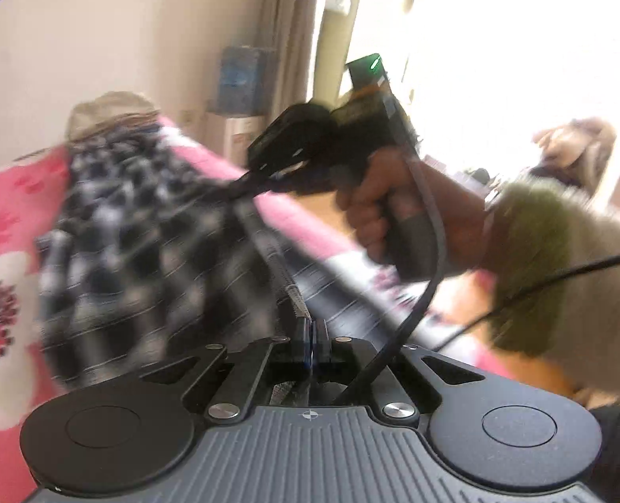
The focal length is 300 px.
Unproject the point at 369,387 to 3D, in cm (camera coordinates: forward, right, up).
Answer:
(7.5, 1.6, -3.8)

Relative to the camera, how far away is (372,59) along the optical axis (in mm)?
215

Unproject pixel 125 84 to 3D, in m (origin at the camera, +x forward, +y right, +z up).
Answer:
(1.141, -0.973, 0.885)

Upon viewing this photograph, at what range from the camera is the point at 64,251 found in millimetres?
229

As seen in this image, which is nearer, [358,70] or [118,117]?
[358,70]

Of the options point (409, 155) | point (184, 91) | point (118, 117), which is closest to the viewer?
point (409, 155)

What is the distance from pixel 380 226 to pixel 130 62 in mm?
1630

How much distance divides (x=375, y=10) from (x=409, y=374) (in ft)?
7.330

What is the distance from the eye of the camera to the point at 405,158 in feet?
0.661

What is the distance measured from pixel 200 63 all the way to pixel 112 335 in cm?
171.5

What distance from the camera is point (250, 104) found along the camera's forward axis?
1498 millimetres

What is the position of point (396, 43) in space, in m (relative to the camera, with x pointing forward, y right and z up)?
(1.799, 0.665, 1.624)

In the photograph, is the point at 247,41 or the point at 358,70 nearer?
the point at 358,70

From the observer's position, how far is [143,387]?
66mm

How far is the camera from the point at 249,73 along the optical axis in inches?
54.28

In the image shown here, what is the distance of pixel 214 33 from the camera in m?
1.284

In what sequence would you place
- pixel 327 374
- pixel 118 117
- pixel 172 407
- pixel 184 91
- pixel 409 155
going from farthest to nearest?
pixel 184 91 > pixel 118 117 > pixel 409 155 > pixel 327 374 > pixel 172 407

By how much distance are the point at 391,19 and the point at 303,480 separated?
243.9 cm

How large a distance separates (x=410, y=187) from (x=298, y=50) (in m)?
1.522

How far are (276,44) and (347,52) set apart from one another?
0.484 metres

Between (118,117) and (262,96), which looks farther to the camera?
(262,96)

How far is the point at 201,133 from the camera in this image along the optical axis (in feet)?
5.357

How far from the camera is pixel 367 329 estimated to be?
25.9 cm
